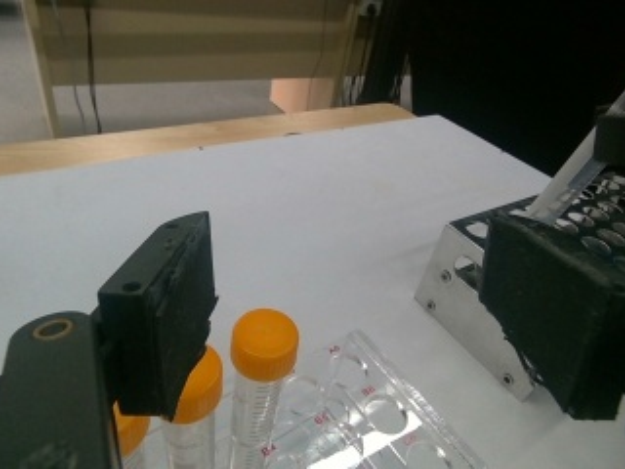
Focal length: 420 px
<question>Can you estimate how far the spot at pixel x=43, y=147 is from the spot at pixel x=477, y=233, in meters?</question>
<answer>0.439 meters</answer>
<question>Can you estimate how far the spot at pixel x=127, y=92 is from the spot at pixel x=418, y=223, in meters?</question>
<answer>2.178 meters</answer>
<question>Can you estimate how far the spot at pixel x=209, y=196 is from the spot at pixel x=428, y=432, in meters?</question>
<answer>0.290 meters</answer>
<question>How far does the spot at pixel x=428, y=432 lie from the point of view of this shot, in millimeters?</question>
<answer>166 millimeters</answer>
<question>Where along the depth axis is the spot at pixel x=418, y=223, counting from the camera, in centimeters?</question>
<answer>41.4 centimeters</answer>
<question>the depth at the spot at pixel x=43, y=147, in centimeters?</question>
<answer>44.4 centimeters</answer>
